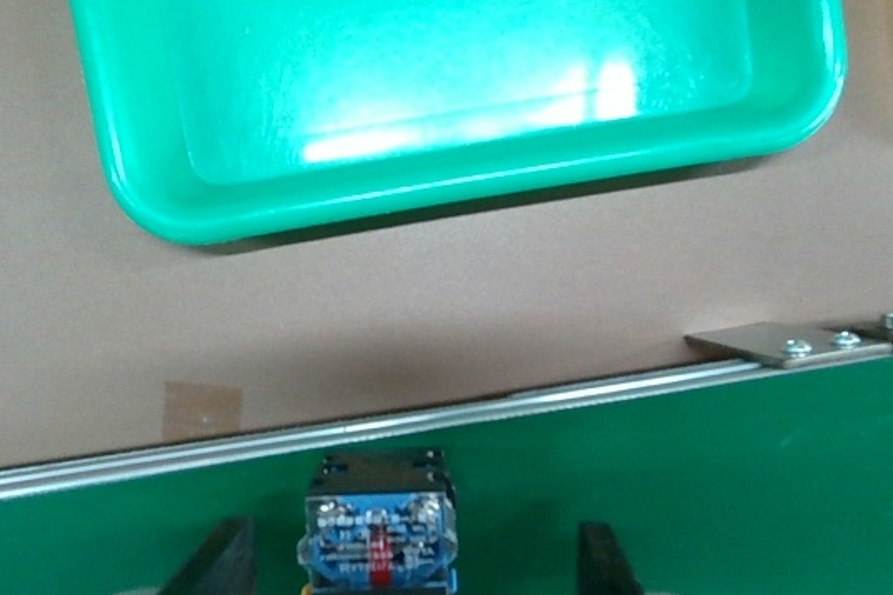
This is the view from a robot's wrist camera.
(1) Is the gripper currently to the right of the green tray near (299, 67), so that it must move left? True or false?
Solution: true
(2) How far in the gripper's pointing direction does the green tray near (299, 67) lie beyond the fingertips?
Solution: 8.9 cm
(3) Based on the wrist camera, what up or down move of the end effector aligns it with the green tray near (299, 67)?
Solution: up: 14.0 cm
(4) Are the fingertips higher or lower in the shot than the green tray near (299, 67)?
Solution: lower
